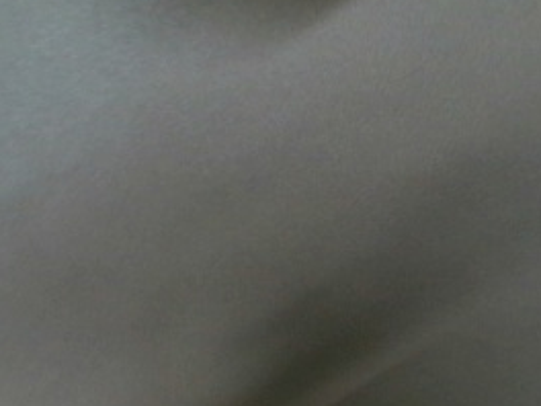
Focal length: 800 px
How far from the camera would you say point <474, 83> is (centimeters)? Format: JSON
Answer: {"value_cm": 20.1}
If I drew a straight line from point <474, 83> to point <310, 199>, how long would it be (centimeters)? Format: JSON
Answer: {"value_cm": 4.9}
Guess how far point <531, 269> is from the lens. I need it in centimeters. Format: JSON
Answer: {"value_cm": 20.8}
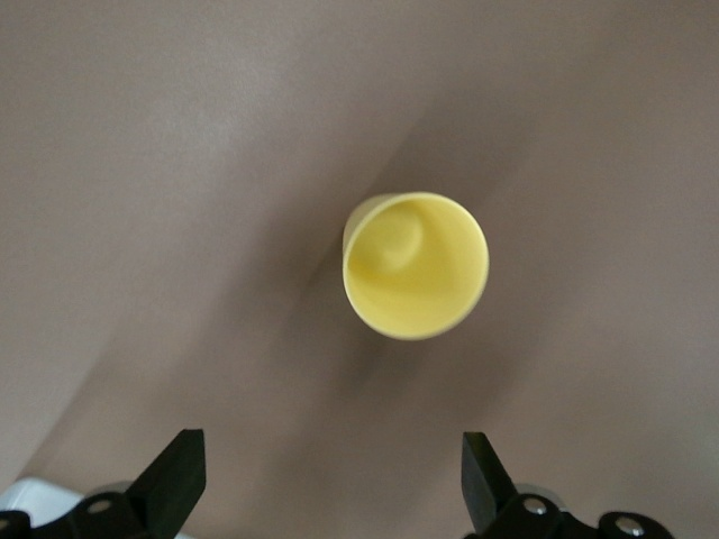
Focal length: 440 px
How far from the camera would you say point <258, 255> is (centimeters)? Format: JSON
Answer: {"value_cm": 28.8}
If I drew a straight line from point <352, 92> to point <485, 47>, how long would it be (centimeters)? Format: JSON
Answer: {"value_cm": 9.1}
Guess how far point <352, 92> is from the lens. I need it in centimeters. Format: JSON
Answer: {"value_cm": 26.9}
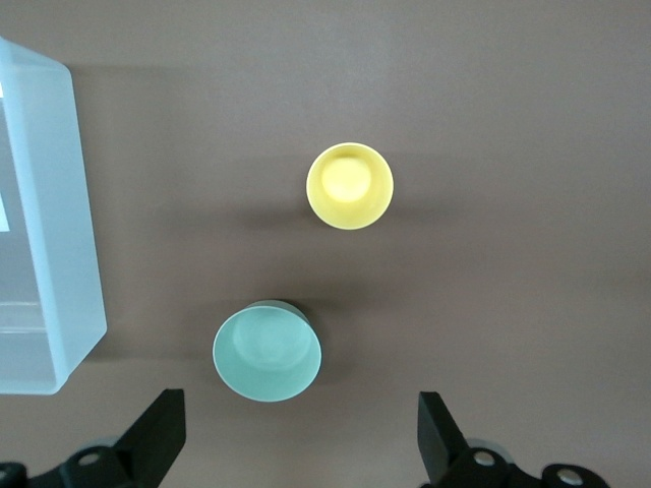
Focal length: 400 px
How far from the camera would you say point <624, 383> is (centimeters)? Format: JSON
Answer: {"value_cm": 50.2}
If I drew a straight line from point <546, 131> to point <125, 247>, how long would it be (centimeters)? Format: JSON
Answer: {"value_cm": 47.9}
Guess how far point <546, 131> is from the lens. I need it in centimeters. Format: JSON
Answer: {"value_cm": 41.4}
